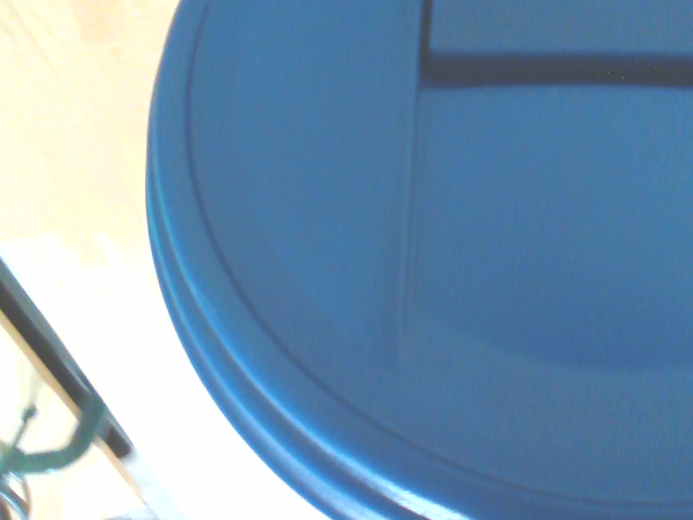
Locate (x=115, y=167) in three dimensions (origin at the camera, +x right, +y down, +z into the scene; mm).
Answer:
(-125, -50, 381)

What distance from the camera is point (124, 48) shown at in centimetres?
34.5

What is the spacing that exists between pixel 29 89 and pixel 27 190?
60 mm

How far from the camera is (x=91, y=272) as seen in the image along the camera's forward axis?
0.421 meters

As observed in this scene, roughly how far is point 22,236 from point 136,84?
4.74 inches

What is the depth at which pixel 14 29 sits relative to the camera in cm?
33.9

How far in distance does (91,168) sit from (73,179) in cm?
1.2

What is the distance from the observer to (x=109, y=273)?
0.422 metres

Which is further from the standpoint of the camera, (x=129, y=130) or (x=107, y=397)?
(x=107, y=397)

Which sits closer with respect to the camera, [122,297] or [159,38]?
[159,38]

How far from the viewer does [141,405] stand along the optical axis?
19.18 inches

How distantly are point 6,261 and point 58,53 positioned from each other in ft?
0.446

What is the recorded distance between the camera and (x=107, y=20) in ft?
1.106

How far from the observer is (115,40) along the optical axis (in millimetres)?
342

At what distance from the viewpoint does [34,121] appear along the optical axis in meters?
0.366

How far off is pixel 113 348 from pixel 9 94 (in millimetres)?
173

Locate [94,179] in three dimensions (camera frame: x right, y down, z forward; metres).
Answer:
(-0.137, -0.044, 0.385)

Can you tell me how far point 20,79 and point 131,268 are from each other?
0.399 ft

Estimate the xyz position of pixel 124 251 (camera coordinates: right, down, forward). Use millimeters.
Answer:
(-129, -5, 413)

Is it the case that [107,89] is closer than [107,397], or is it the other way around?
[107,89]

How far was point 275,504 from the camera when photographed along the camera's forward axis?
551mm
